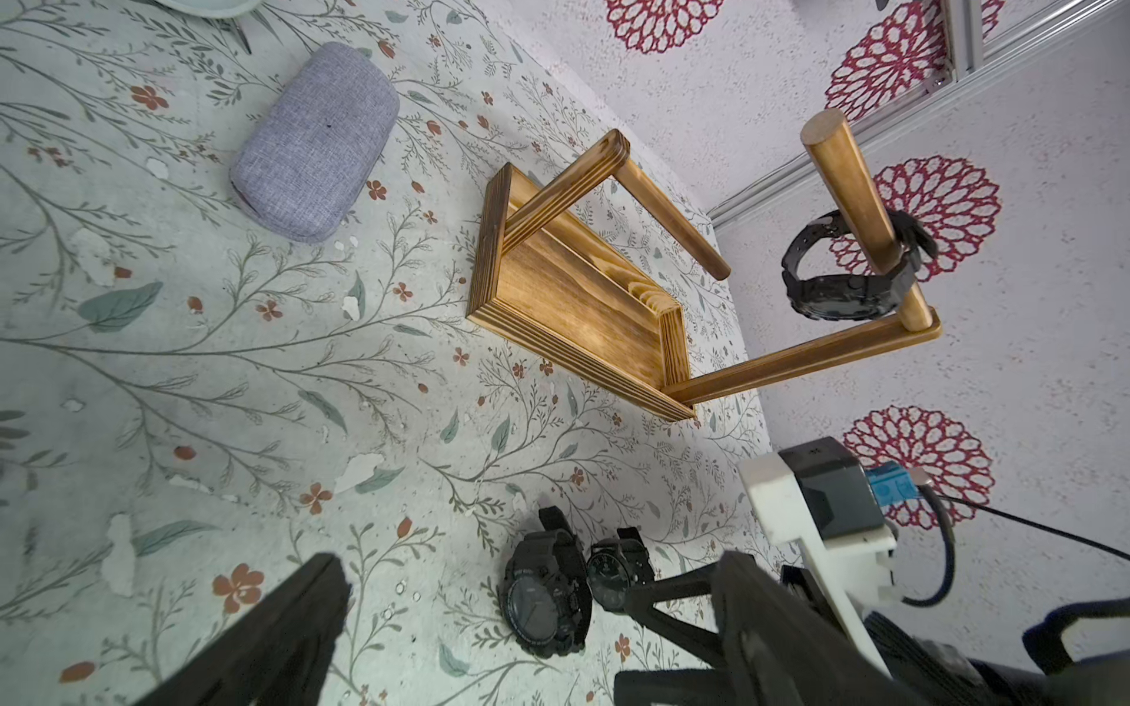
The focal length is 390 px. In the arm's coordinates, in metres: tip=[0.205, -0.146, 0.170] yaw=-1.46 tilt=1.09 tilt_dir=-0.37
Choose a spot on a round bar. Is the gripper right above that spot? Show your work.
Round bar: pixel (826, 133)
Going straight down, the gripper lands at: (332, 559)
Gap right in the image ≈ 0.126 m
Gap up in the image ≈ 0.178 m
Image right, in the arm's axes = (cos(yaw), sin(yaw)) = (cos(-1.46), sin(-1.46)) = (0.111, -0.994)
Image up, in the arm's axes = (-sin(yaw), cos(yaw)) = (0.994, 0.111)
Move = gap right × image right + gap up × image up = 0.126 × (0.111, -0.994) + 0.178 × (0.994, 0.111) = (0.191, -0.105) m
New position = tip + move = (0.205, -0.146) + (0.191, -0.105) = (0.396, -0.251) m
Length of the move = √(0.191² + (-0.105)²) = 0.218 m
Lined up (within 0.02 m)? 0.218 ≥ 0.02, so no
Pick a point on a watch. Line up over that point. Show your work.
Watch: pixel (543, 592)
Going straight down, the gripper lands at: (332, 559)
Gap right in the image ≈ 0.131 m
Gap up in the image ≈ -0.022 m
Image right, in the arm's axes = (cos(yaw), sin(yaw)) = (cos(-1.46), sin(-1.46)) = (0.111, -0.994)
Image up, in the arm's axes = (-sin(yaw), cos(yaw)) = (0.994, 0.111)
Move = gap right × image right + gap up × image up = 0.131 × (0.111, -0.994) + (-0.022) × (0.994, 0.111) = (-0.007, -0.133) m
New position = tip + move = (0.205, -0.146) + (-0.007, -0.133) = (0.198, -0.279) m
Length of the move = √((-0.007)² + (-0.133)²) = 0.133 m
Already lined up (within 0.02 m)? 0.133 ≥ 0.02, so no
